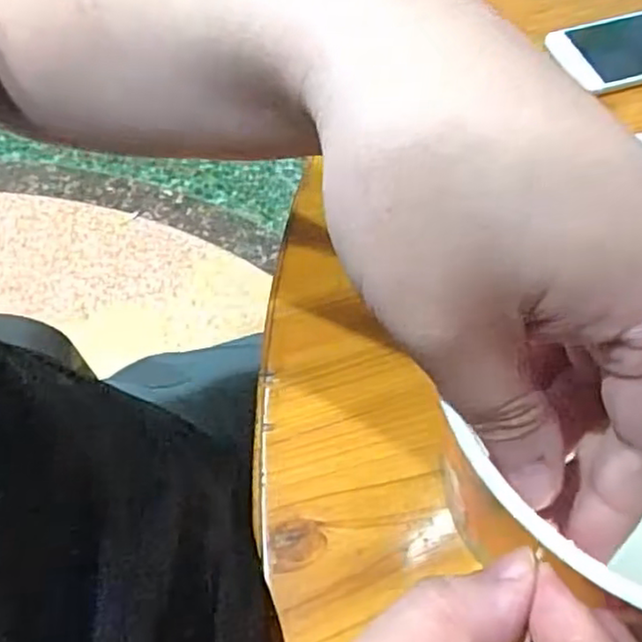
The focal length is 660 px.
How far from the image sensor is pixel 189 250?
4.356ft

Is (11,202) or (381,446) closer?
(381,446)

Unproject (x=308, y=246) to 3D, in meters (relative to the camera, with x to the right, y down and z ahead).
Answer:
(-0.007, -0.043, 0.383)

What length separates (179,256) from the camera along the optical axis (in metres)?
1.322

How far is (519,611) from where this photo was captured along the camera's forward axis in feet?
0.543

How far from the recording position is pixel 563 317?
14.2 centimetres

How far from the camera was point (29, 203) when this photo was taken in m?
1.406

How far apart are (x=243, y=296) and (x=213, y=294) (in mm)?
58

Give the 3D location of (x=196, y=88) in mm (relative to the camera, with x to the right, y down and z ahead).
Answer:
(-40, -74, 208)

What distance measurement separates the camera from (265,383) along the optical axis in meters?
0.339

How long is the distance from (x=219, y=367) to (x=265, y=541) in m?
0.251

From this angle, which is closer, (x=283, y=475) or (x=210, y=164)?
(x=283, y=475)

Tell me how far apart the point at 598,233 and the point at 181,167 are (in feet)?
4.560

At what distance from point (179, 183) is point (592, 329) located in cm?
136.3

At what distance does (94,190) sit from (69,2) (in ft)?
4.168

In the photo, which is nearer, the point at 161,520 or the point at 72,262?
the point at 161,520

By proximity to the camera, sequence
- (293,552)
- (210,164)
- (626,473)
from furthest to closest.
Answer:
(210,164) > (293,552) > (626,473)

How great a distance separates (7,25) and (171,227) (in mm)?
1129

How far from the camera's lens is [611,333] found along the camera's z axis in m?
0.140

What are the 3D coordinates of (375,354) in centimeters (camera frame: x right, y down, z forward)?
(2.8, 1.7, 34.3)

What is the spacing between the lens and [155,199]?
140.1 cm

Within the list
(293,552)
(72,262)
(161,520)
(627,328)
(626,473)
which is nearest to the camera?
(627,328)

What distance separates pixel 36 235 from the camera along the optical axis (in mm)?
1360
